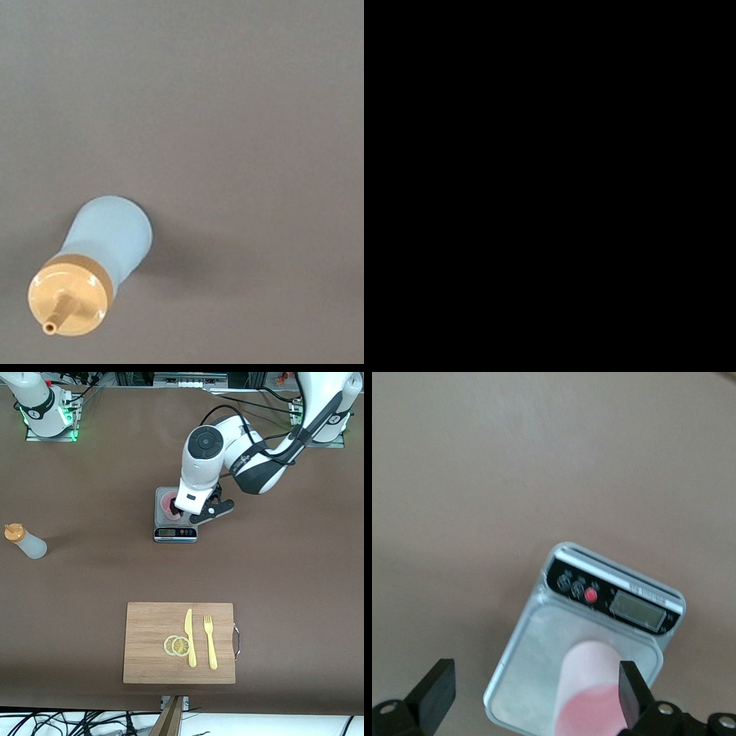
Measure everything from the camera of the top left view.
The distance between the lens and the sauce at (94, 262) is 16 inches.
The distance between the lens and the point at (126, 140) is 21 inches.
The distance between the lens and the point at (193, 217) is 21 inches.
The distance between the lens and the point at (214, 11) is 20 inches.
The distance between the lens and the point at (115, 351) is 23 inches.
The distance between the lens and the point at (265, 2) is 20 inches.
